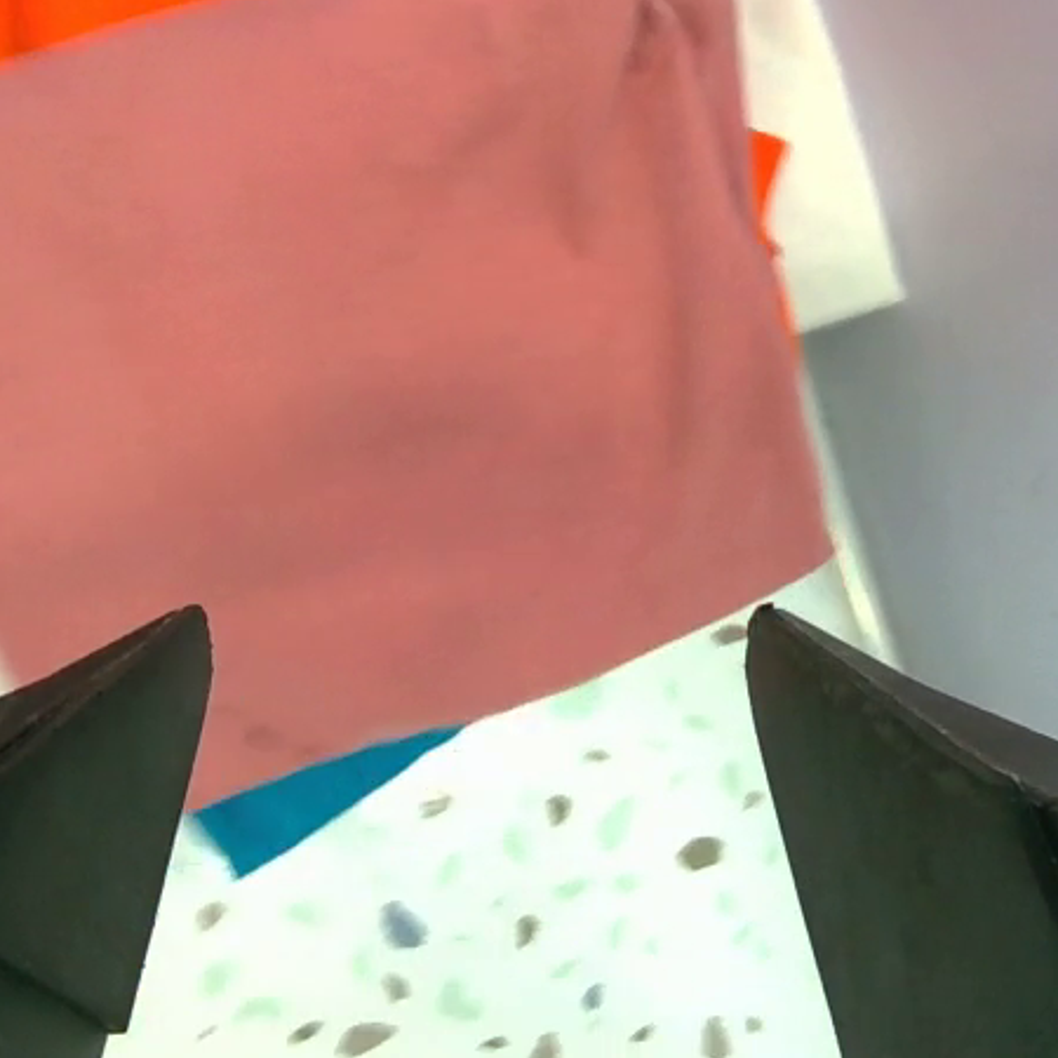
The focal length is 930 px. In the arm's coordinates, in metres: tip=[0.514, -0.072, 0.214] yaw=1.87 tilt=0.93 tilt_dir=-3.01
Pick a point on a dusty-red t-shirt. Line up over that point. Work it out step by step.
Dusty-red t-shirt: at (349, 344)
Spot straight below the gripper: (386, 598)
Error right in the picture ≈ -0.012 m
Error up in the picture ≈ 0.072 m
Picture right, in the arm's axes = (cos(yaw), sin(yaw)) = (cos(1.87), sin(1.87)) = (-0.295, 0.956)
Picture up, in the arm's axes = (-sin(yaw), cos(yaw)) = (-0.956, -0.295)
Move = error right × picture right + error up × picture up = -0.012 × (-0.295, 0.956) + 0.072 × (-0.956, -0.295) = (-0.065, -0.033) m
Target = tip + move = (0.514, -0.072) + (-0.065, -0.033) = (0.449, -0.105) m
Distance to move = √((-0.065)² + (-0.033)²) = 0.073 m
Lined up already (within 0.02 m)? 0.073 ≥ 0.02, so no
